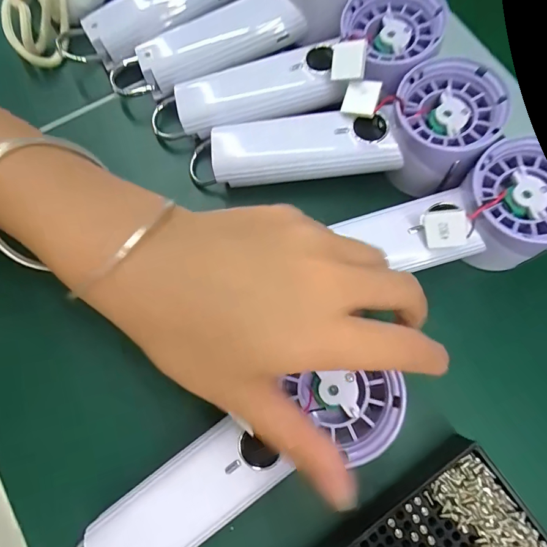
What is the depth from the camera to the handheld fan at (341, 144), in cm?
23.7
